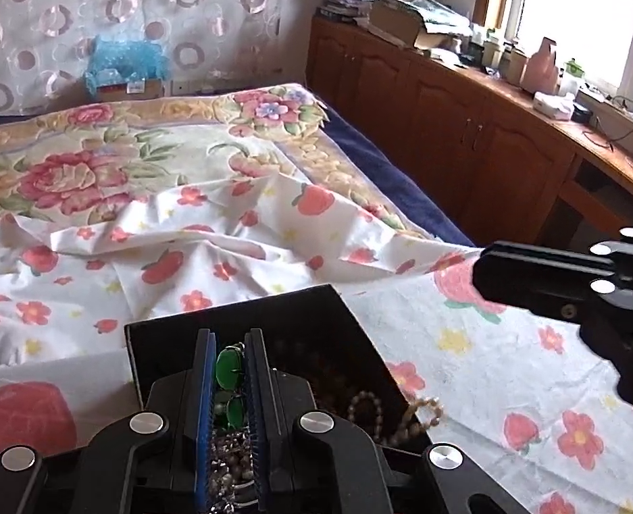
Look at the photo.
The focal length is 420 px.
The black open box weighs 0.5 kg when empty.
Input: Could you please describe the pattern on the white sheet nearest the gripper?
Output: It is printed with red and pink fruit shapes and small red and yellow flowers.
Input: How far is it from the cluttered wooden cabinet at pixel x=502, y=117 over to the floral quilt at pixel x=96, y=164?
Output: 1.26 m
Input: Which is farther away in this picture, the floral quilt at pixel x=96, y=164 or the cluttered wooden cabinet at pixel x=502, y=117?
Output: the cluttered wooden cabinet
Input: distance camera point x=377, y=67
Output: 1.71 m
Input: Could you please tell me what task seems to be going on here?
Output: The gripper seems to be picking up a piece of jewelry from, or placing it into, an open box.
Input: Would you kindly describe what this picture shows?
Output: A black gripper holds jewelry with green pieces over an open black box on a bed with floral bedding, with a wooden cabinet holding various items by a window in the background.
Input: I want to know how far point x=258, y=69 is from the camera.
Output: 1.96 m
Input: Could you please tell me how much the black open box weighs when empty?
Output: The black open box weighs 0.5 kg when empty.
